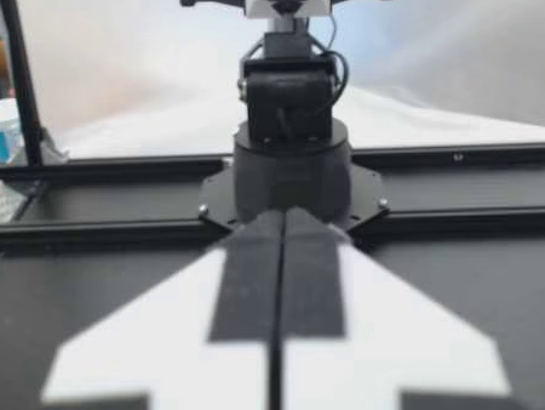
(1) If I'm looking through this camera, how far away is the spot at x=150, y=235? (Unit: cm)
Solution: 81.7 centimeters
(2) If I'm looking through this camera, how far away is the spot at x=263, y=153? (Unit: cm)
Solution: 76.4 centimeters
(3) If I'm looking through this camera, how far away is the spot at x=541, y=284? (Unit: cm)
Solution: 71.9 centimeters
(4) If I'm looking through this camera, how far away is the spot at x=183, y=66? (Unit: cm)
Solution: 96.6 centimeters
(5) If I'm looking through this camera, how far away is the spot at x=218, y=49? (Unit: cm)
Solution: 96.2 centimeters
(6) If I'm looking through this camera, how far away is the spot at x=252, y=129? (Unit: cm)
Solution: 76.9 centimeters
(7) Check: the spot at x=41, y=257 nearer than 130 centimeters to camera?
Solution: yes
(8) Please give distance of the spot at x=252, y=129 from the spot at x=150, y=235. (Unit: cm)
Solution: 16.1 centimeters
